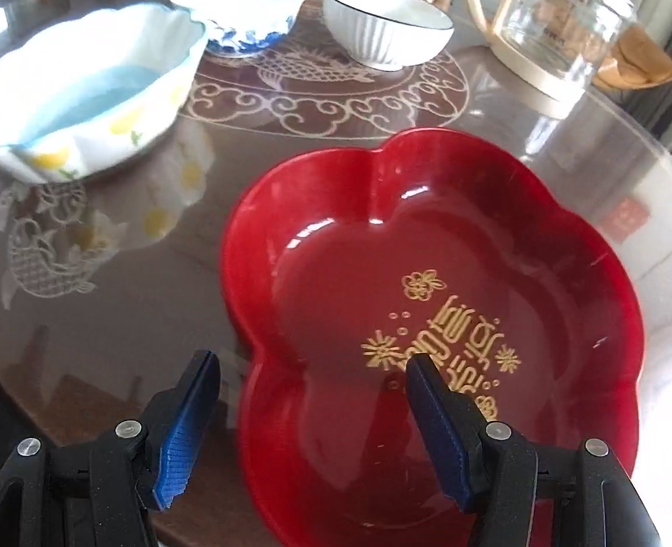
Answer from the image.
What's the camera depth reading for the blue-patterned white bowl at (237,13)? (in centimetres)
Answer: 19.4 cm
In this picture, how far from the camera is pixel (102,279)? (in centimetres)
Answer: 14.3 cm
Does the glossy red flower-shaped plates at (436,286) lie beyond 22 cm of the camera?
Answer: no
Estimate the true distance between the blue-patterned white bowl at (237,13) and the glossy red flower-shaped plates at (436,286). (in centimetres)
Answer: 21.7 cm
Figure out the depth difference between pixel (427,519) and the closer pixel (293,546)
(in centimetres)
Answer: 3.6 cm
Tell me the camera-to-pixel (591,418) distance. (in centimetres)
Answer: 11.6 cm
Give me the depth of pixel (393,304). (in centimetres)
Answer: 14.2 cm
